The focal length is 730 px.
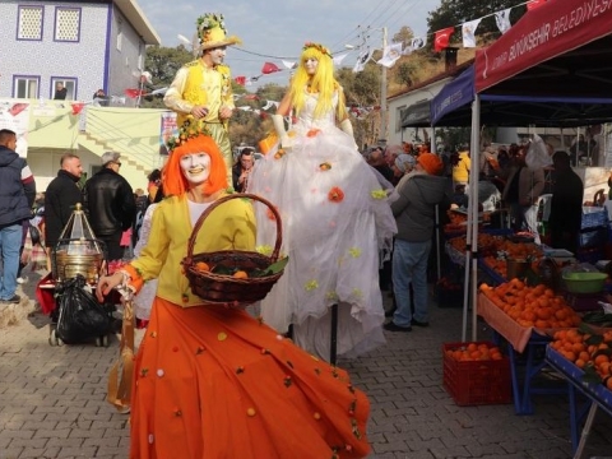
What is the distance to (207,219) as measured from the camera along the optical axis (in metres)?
3.76

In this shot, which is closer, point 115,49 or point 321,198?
point 321,198

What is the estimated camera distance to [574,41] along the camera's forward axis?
3890mm

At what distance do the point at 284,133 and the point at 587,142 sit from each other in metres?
16.7

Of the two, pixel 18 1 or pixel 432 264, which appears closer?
pixel 432 264

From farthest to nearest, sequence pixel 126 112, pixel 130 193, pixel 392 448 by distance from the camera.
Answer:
1. pixel 126 112
2. pixel 130 193
3. pixel 392 448

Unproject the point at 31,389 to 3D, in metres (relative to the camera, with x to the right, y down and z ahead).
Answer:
(-2.24, 1.31, 6.05)

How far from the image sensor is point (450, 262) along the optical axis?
33.3 ft

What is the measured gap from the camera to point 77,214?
8.06 metres

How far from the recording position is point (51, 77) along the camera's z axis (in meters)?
29.2

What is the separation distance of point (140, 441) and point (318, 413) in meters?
0.84

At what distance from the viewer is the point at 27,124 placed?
25691mm

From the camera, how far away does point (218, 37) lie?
583 cm

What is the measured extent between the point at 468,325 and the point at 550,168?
19.3ft

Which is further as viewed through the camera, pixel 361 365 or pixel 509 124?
pixel 509 124

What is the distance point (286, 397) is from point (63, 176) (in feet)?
20.1

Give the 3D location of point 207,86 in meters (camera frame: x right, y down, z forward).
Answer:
(-0.79, -1.14, 5.86)

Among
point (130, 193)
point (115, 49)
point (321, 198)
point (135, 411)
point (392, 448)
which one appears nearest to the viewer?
point (135, 411)

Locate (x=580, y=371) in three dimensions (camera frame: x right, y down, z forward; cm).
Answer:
(155, 80, 406)

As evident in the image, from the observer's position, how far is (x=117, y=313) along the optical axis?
29.0 feet

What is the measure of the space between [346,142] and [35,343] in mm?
3962

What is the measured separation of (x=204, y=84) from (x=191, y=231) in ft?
7.95

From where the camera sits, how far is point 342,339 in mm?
6360
